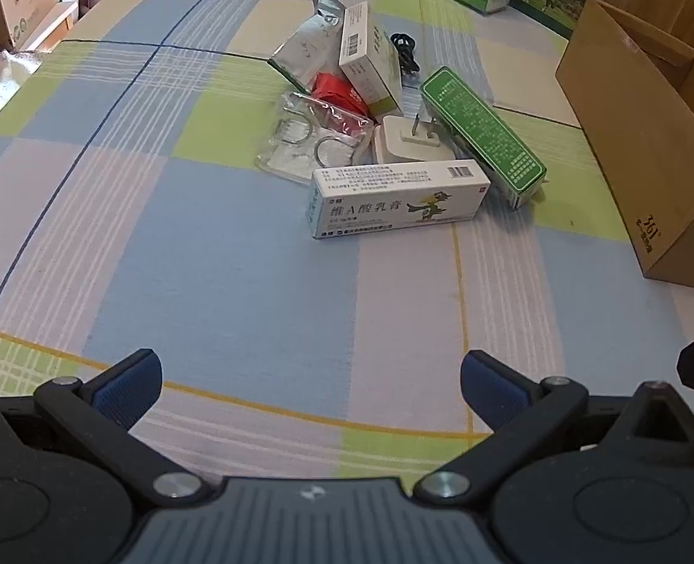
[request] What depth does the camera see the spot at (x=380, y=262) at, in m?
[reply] The spot at (x=380, y=262) lies at roughly 0.300 m from the camera.
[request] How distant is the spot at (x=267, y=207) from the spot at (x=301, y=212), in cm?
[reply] The spot at (x=301, y=212) and the spot at (x=267, y=207) sit about 2.4 cm from each other.
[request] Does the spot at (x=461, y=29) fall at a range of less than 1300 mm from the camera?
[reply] yes
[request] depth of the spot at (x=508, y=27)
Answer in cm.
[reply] Seen from the camera, the spot at (x=508, y=27) lies at a depth of 60.1 cm.
